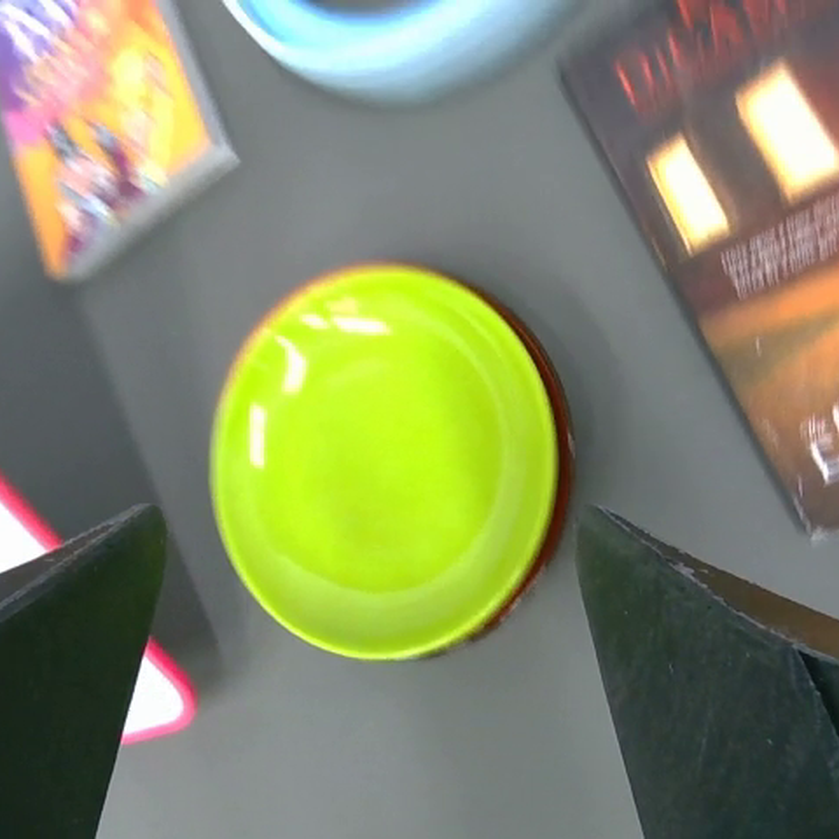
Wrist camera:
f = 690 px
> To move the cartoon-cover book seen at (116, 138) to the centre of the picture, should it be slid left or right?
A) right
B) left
A
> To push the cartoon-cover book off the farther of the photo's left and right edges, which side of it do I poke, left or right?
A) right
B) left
B
